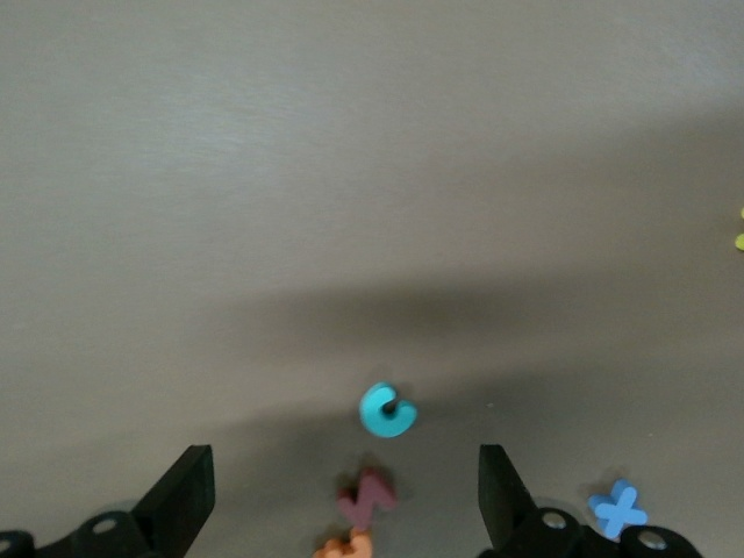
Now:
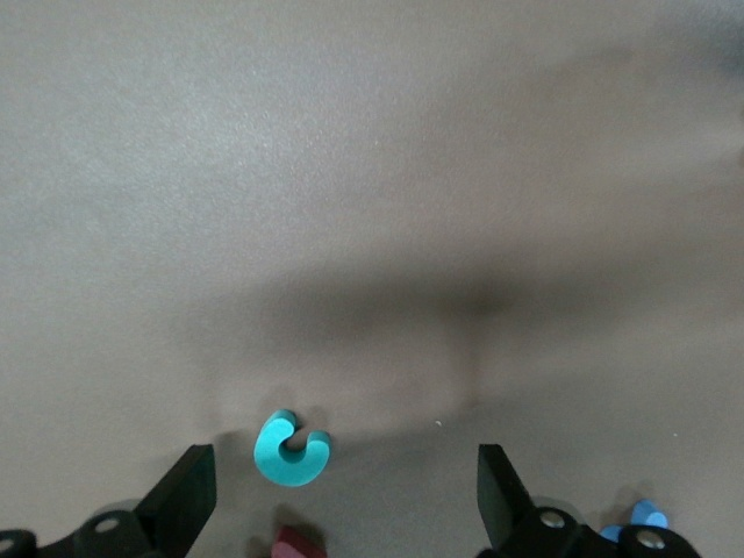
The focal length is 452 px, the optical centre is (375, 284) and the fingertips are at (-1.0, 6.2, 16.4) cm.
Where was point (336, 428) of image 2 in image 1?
[422, 398]
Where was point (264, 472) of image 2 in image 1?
[365, 424]
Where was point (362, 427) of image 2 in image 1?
[444, 398]
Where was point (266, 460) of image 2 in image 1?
[369, 416]
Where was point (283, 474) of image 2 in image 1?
[378, 427]
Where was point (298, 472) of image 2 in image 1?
[390, 427]
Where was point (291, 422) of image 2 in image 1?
[393, 390]
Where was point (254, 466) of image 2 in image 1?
[356, 420]
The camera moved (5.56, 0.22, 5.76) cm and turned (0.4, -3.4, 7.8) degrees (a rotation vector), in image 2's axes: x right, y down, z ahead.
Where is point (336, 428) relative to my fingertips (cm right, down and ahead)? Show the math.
Match in image 1: (422, 398)
Lens distortion: small
Corrected for the turn = (422, 398) rotated by (-0.4, 3.4, -7.8) degrees = (465, 393)
Disparity in x = 465 - 336 = 129 px
Pixels from centre = 465 - 375 = 90 px
Depth = (focal length * move right - pixels from centre * move ahead) / disparity = (452 * 5.56 - 90 * 5.76) / 129 = (2513.12 - 518.4) / 129 = 1994.72 / 129 = 15.5 cm
Right of the camera = (x - centre x) * depth / focal length = (336 - 375) * 15.5 / 452 = -1.3 cm
Down from the camera = (y - centre y) * depth / focal length = (428 - 284) * 15.5 / 452 = 4.9 cm
Offset = (right, down, depth) - fingertips = (-1.3, 4.9, 15.5) - (-1.0, 6.2, 16.4) = (-0.3, -1.3, -0.9) cm
If I closed now, would that point be between the fingertips? maybe
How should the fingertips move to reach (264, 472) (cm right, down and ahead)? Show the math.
Match in image 1: (365, 424)
Lens distortion: small
Corrected for the turn = (365, 424) rotated by (-0.4, 3.4, -7.8) degrees = (411, 426)
Disparity in x = 411 - 264 = 147 px
Pixels from centre = 411 - 375 = 36 px
Depth = (focal length * move right - pixels from centre * move ahead) / disparity = (452 * 5.56 - 36 * 5.76) / 147 = (2513.12 - 207.36) / 147 = 2305.76 / 147 = 15.7 cm
Right of the camera = (x - centre x) * depth / focal length = (264 - 375) * 15.7 / 452 = -3.9 cm
Down from the camera = (y - centre y) * depth / focal length = (472 - 284) * 15.7 / 452 = 6.5 cm
Offset = (right, down, depth) - fingertips = (-3.9, 6.5, 15.7) - (-1.0, 6.2, 16.4) = (-2.9, 0.3, -0.7) cm
If I closed now, would that point be between the fingertips? maybe
